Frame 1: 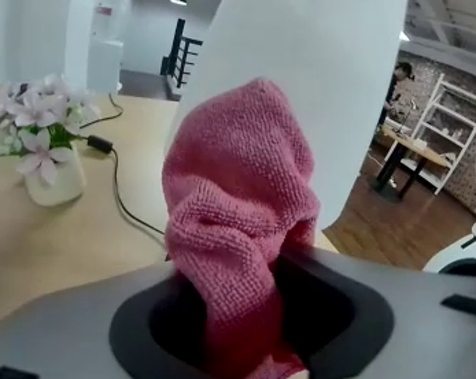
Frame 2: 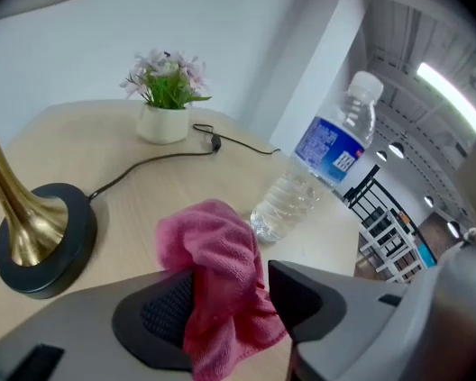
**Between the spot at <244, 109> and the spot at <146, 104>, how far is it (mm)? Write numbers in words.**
Nine hundred forty-nine millimetres.

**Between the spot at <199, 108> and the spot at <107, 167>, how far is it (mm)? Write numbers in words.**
Seven hundred thirty millimetres.

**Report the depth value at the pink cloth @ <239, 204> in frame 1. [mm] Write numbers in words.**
Seventy-nine millimetres.

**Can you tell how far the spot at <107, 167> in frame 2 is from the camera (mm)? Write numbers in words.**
One hundred sixty-four millimetres.

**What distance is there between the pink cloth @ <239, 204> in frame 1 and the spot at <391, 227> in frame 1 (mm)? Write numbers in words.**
Two thousand four hundred thirty millimetres.

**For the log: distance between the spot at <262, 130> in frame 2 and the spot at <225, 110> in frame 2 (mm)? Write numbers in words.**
Three hundred thirty-one millimetres.

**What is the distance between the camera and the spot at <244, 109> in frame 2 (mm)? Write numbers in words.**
One thousand nine millimetres.

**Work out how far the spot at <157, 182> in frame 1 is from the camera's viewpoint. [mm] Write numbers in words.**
Four hundred nineteen millimetres.

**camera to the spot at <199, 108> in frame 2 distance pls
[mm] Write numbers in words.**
Seven hundred thirty-four millimetres.

